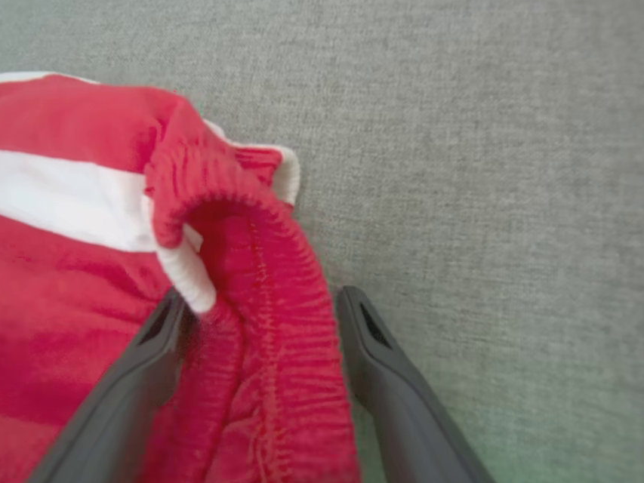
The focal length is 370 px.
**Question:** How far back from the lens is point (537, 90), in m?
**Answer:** 0.099 metres

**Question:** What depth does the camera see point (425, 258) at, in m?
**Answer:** 0.091 metres

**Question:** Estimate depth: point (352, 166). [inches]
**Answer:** 4.0 inches

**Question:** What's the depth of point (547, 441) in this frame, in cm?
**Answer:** 7.6 centimetres

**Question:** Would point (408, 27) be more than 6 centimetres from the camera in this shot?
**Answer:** Yes

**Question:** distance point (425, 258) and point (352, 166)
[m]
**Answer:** 0.031 metres

